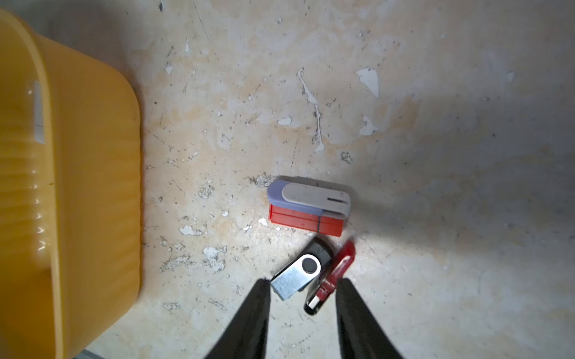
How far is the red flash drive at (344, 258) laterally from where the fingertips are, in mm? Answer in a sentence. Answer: The arm's lateral step to align the jaws with the red flash drive at (344, 258) is 35 mm right.
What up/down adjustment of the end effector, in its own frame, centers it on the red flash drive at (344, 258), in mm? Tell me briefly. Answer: The gripper should go 22 mm down.
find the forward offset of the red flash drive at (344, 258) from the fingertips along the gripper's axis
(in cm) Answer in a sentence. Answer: For the fingertips to be even with the red flash drive at (344, 258), the arm must advance 3.9 cm.
